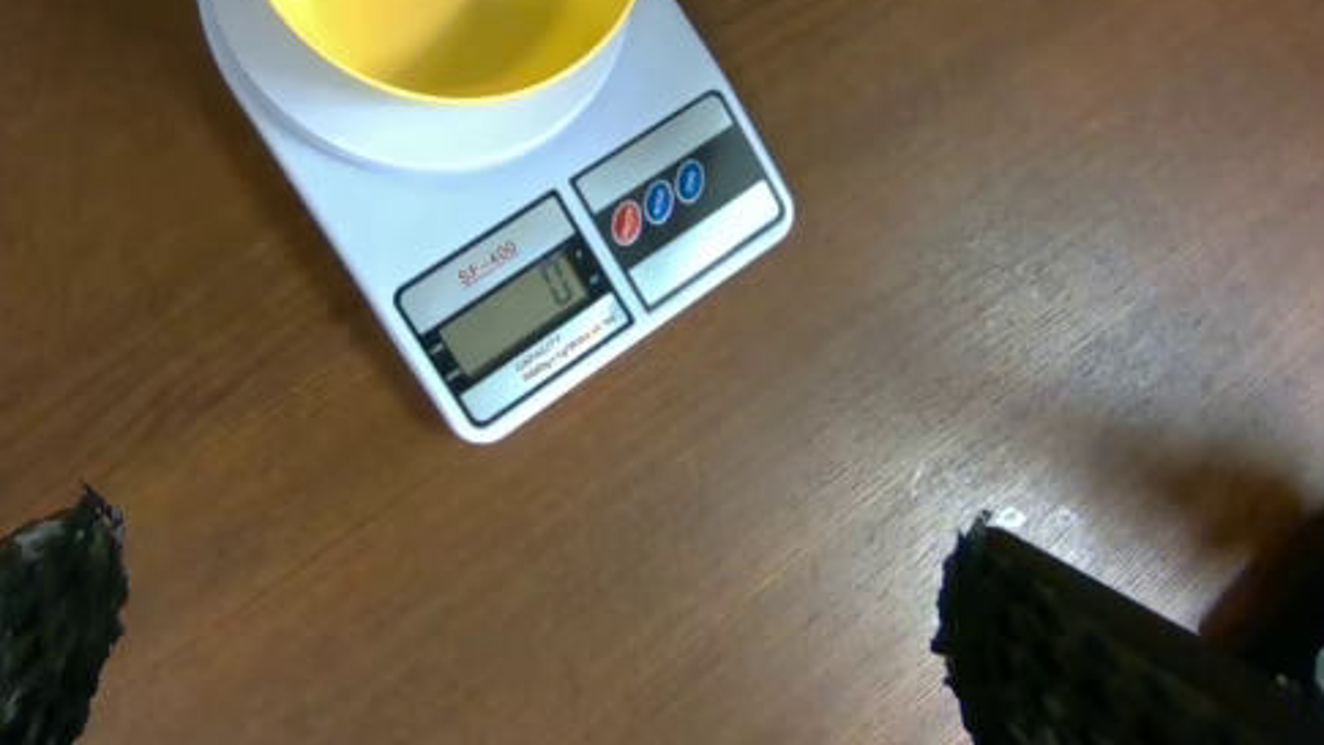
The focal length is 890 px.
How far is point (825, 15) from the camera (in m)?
0.368
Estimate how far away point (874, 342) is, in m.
0.355
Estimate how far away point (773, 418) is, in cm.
34.3
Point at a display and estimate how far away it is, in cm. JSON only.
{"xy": [541, 293], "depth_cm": 30.9}
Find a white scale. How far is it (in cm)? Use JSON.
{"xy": [541, 216], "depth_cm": 30.9}
